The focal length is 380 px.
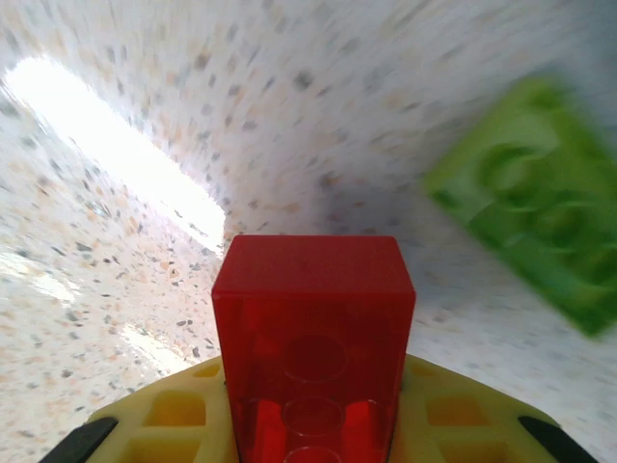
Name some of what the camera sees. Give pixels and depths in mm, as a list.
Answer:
- red lego (313, 328): 60 mm

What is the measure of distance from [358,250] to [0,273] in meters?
0.106

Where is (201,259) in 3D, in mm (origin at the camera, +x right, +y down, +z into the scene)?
(-30, 7, 104)

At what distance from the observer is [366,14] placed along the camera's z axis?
79mm

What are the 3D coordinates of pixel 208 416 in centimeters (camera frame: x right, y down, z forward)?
(-1.8, 3.1, 6.5)

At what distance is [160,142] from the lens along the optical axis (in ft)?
0.298

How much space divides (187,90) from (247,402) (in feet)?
0.223

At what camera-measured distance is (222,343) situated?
61mm

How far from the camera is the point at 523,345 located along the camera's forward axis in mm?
115

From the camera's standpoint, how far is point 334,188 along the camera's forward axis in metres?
0.095

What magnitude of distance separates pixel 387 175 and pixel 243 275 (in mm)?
49

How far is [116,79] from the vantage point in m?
0.085

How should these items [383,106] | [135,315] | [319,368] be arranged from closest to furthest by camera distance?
[319,368] < [383,106] < [135,315]

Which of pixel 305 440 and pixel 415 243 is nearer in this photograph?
pixel 305 440

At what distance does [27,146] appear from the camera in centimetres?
9.2

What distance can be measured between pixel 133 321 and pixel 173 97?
0.068 m

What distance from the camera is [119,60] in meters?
0.083
